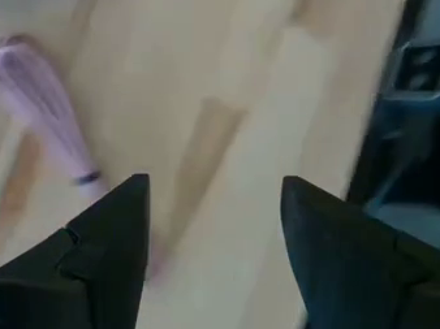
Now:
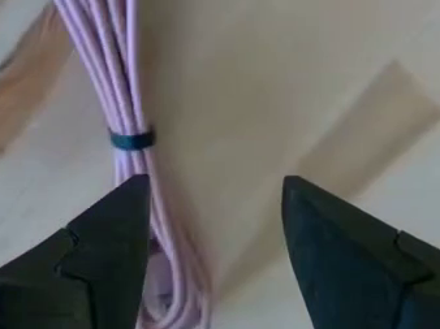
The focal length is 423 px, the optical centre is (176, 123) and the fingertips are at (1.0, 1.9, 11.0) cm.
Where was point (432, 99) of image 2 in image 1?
[234, 107]
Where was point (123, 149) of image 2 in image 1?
[84, 183]
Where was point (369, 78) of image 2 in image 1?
[197, 110]
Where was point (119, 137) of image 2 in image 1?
[80, 178]
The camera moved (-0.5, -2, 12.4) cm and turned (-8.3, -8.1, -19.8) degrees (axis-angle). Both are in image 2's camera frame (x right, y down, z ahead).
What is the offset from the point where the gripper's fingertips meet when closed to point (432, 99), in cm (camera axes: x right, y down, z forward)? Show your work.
In image 1: (234, 107)
Lens distortion: small
Corrected for the turn = (234, 107) rotated by (8.3, 8.1, 19.8) degrees = (309, 77)
Parallax in x = 309 - 432 = -123 px
Pixels from centre = 309 - 176 = 133 px
Depth = (focal length * move right - pixels from centre * move ahead) / parallax = (423 * (-0.5) - 133 * 12.4) / (-123) = (-211.5 - 1649.2) / (-123) = -1860.7 / (-123) = 15.1 cm
Right of the camera ~ 9.3 cm
Down from the camera ~ -0.9 cm
From the fingertips = (right, down, depth) - fingertips = (9.3, -0.9, 15.1) - (1.0, 1.9, 11.0) = (8.3, -2.8, 4.1) cm
If I closed now, would that point be between the fingertips? no
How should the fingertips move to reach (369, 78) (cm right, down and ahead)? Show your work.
In image 1: (197, 110)
Lens distortion: small
Corrected for the turn = (197, 110) rotated by (8.3, 8.1, 19.8) degrees = (271, 67)
Parallax in x = 271 - 369 = -98 px
Pixels from centre = 271 - 176 = 95 px
Depth = (focal length * move right - pixels from centre * move ahead) / parallax = (423 * (-0.5) - 95 * 12.4) / (-98) = (-211.5 - 1178) / (-98) = -1389.5 / (-98) = 14.2 cm
Right of the camera = (x - centre x) * depth / focal length = (369 - 176) * 14.2 / 423 = 6.5 cm
Down from the camera = (y - centre y) * depth / focal length = (78 - 123) * 14.2 / 423 = -1.5 cm
From the fingertips = (right, down, depth) - fingertips = (6.5, -1.5, 14.2) - (1.0, 1.9, 11.0) = (5.5, -3.4, 3.2) cm
If I closed now, would that point be between the fingertips? no
